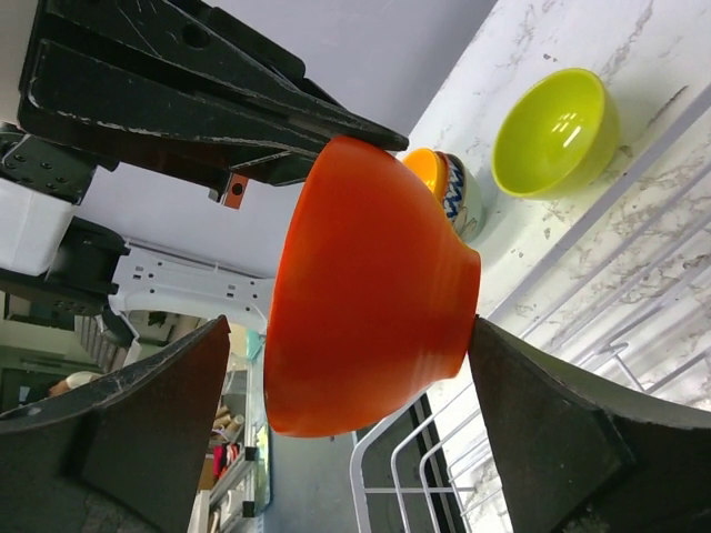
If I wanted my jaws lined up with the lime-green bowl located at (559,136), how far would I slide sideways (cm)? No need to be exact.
My estimate is 19 cm right.
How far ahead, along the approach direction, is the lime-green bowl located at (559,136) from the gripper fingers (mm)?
Still 268 mm.
